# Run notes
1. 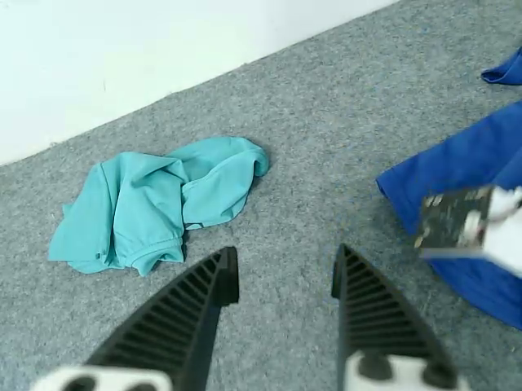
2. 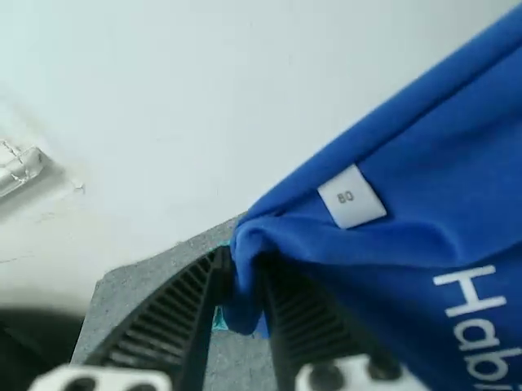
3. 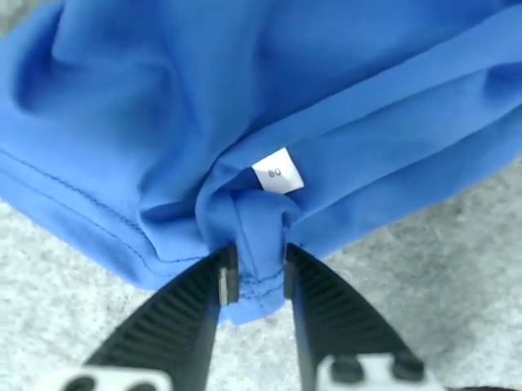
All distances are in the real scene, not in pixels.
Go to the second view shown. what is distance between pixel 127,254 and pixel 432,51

About 59.8cm

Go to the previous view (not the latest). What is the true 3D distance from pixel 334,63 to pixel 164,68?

About 23.3cm

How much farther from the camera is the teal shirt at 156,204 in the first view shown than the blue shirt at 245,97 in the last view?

24.6cm

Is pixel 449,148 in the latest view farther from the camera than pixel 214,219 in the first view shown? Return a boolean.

False

